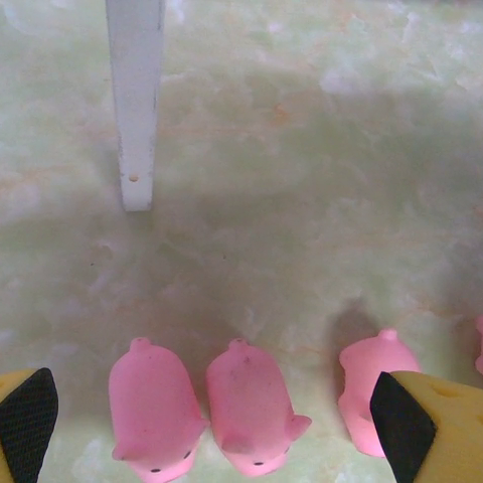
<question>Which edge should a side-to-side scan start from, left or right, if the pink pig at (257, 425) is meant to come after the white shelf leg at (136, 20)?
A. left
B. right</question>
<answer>A</answer>
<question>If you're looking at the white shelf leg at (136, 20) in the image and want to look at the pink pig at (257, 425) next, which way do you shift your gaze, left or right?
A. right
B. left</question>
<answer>A</answer>
